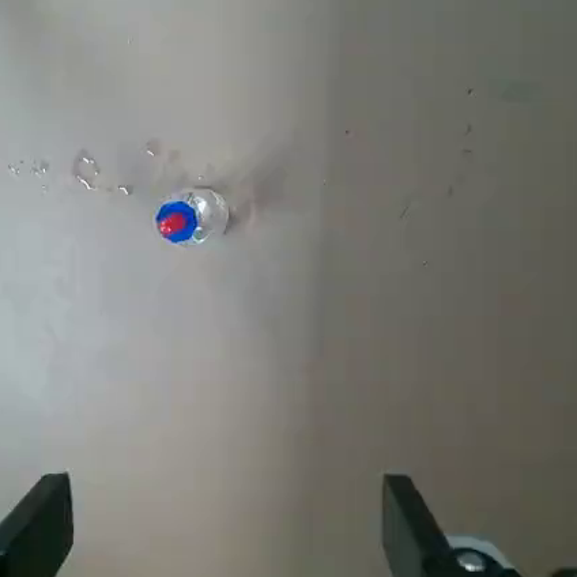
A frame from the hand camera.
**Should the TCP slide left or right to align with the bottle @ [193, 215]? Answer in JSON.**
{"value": "left"}

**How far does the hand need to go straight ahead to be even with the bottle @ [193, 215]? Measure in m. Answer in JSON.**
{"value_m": 0.313}

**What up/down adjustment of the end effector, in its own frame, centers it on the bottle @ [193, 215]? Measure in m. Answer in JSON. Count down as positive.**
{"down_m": -0.089}

